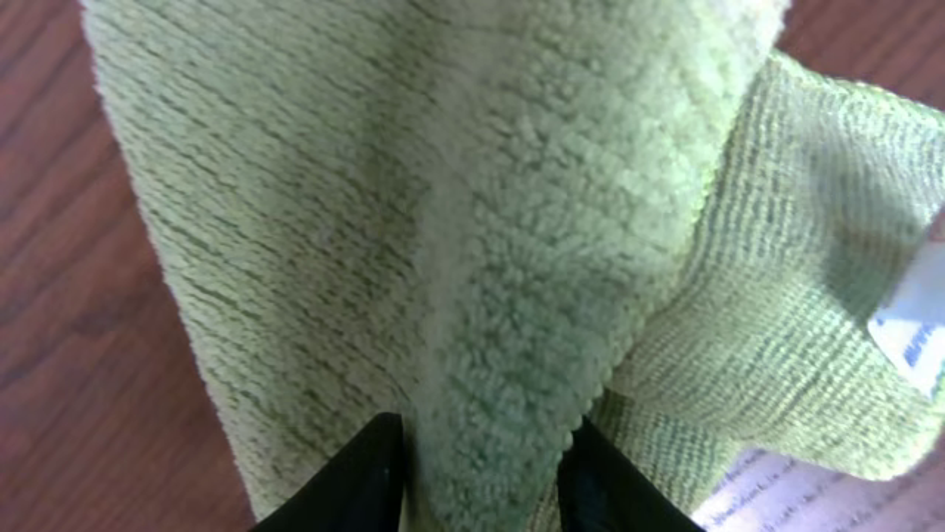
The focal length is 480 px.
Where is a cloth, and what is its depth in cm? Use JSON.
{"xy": [504, 206], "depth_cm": 7.4}
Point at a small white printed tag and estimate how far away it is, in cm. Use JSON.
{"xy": [907, 322], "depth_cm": 6.5}
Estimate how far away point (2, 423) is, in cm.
13.4
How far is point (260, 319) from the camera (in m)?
0.105
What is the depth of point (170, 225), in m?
0.108
